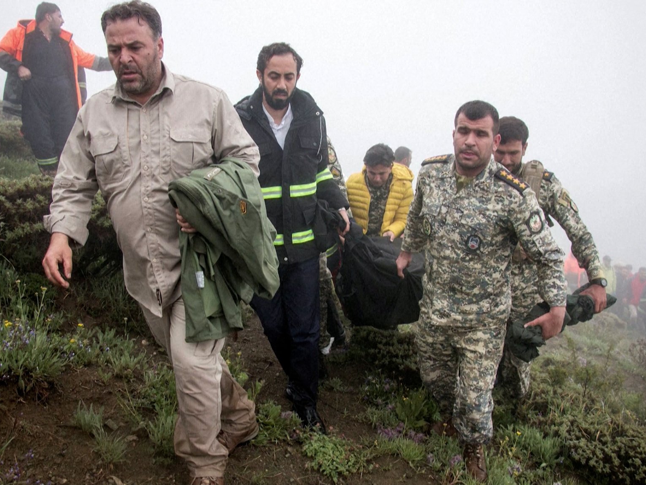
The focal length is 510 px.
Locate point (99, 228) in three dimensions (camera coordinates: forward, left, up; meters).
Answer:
(4.71, 2.09, 0.13)

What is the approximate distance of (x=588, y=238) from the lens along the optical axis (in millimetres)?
4244

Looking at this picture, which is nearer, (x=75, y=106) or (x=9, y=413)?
(x=9, y=413)

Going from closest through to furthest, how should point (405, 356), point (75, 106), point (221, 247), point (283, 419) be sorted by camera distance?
point (221, 247), point (283, 419), point (405, 356), point (75, 106)

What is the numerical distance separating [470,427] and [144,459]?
2270 millimetres

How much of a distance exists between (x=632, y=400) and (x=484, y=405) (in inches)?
142

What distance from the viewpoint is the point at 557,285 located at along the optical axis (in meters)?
3.59

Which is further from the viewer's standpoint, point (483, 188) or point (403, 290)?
point (403, 290)

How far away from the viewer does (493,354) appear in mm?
3803

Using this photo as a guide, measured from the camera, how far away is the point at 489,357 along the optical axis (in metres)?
3.78

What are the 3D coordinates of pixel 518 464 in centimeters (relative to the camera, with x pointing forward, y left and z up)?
(393, -148, -167)

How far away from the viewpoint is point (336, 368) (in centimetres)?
512

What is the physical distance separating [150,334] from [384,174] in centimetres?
285

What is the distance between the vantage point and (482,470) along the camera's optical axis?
3735 mm

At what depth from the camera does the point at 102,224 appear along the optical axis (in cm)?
466

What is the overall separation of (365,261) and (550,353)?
541 centimetres

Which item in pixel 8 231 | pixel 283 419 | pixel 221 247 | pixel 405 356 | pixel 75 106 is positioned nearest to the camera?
pixel 221 247

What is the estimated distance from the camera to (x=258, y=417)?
3624 millimetres

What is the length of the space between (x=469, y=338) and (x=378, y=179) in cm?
222

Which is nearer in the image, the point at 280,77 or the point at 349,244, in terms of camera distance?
the point at 280,77

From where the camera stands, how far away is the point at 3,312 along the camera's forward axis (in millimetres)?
3959

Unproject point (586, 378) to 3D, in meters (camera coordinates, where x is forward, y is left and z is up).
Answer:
(5.30, -2.67, -1.38)

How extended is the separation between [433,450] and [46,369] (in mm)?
2834
